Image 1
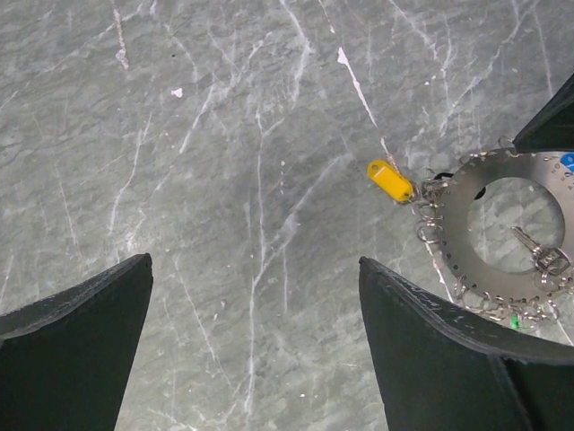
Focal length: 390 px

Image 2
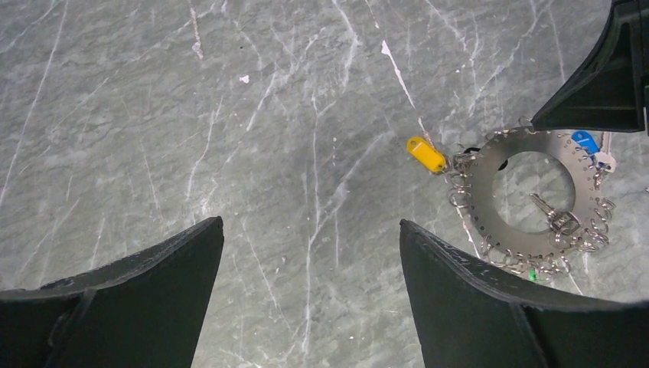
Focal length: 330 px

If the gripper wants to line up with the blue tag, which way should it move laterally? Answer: right
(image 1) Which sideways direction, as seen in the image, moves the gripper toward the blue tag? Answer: right
